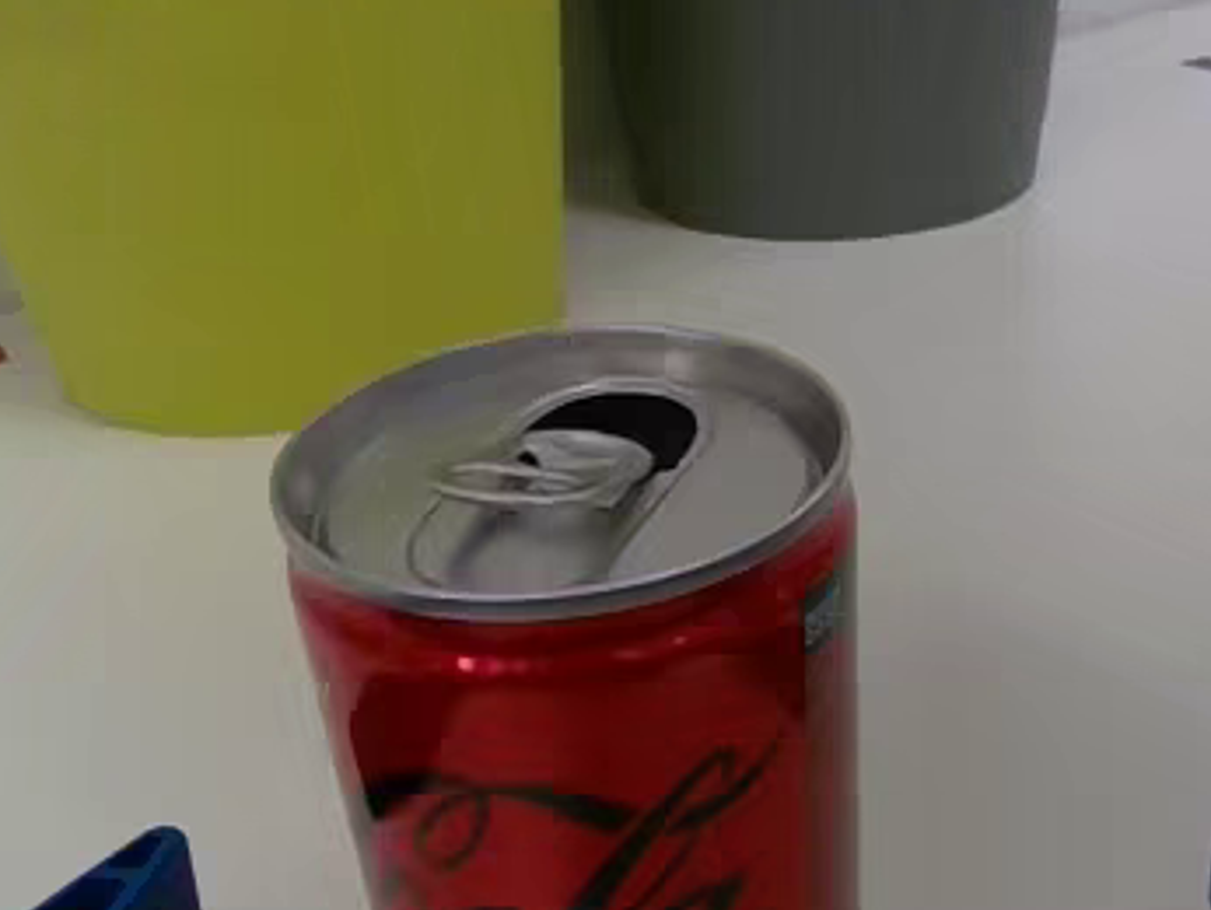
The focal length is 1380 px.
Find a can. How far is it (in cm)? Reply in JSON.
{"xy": [589, 680], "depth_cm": 10.8}
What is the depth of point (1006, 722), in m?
0.245
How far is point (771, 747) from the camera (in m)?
0.119
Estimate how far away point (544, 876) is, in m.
0.117
